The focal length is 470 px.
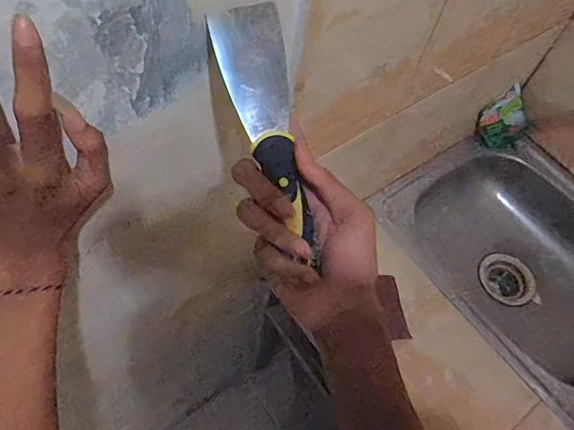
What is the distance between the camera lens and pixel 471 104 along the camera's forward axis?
2.870ft

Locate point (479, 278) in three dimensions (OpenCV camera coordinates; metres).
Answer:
(0.369, 0.121, 0.931)

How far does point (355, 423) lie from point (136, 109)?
347 millimetres

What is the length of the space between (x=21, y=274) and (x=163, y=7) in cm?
21.1

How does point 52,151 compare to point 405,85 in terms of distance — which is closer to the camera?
point 52,151

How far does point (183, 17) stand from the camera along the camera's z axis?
1.022 ft

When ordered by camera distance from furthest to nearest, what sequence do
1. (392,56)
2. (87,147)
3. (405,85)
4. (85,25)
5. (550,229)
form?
1. (550,229)
2. (405,85)
3. (392,56)
4. (87,147)
5. (85,25)

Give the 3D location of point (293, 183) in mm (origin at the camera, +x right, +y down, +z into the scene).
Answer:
(4, -22, 332)

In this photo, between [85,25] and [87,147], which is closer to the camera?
[85,25]

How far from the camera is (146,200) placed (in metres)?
0.46

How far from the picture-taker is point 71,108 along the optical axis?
0.30 meters

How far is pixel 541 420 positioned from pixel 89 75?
0.72 metres

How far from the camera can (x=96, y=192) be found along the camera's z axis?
34.1cm

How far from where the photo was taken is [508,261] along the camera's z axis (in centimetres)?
94.1

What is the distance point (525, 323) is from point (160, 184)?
29.84 inches

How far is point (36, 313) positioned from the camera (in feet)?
1.13

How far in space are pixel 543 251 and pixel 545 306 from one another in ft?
0.34

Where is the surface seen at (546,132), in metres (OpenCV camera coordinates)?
(0.492, -0.159, 0.915)

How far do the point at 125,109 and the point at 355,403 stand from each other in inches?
13.31

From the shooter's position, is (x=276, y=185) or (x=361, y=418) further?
(x=361, y=418)

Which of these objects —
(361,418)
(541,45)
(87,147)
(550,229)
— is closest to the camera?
(87,147)

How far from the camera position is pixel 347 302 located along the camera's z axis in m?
0.34

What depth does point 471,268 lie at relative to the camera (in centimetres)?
93.6
